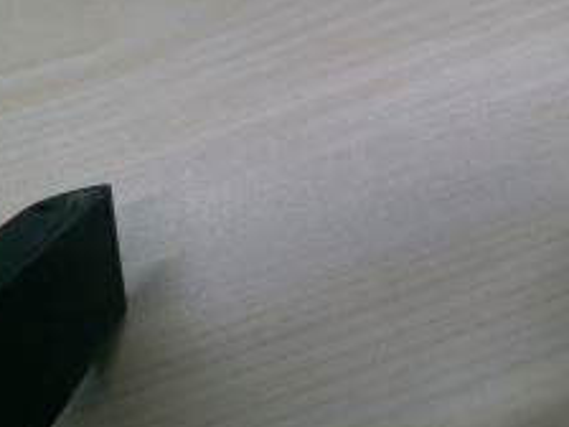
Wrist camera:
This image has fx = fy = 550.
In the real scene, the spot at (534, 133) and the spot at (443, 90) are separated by 21 mm, point to point.
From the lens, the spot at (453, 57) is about 117 mm away.
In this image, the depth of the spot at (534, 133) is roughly 108 mm.
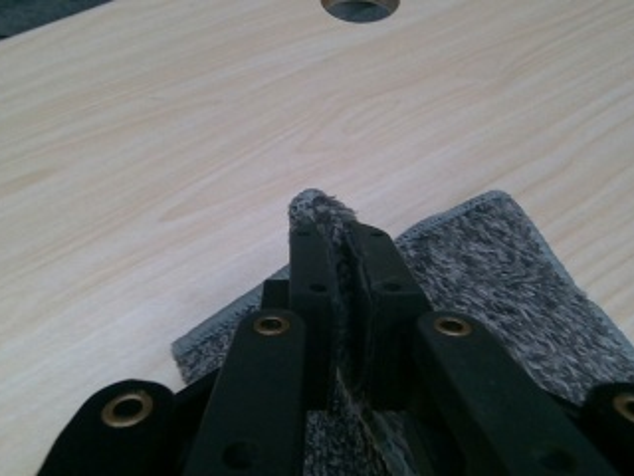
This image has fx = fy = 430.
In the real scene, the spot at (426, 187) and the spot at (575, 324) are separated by 83 mm, point to point.
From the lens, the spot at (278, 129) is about 220 mm away.
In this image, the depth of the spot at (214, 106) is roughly 227 mm.
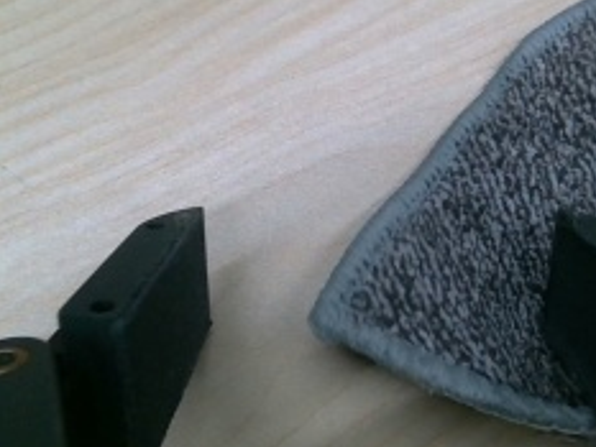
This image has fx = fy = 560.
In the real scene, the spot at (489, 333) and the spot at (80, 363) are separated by 61 mm, point to point.
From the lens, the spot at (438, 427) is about 99 mm away.
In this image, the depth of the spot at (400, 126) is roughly 120 mm.
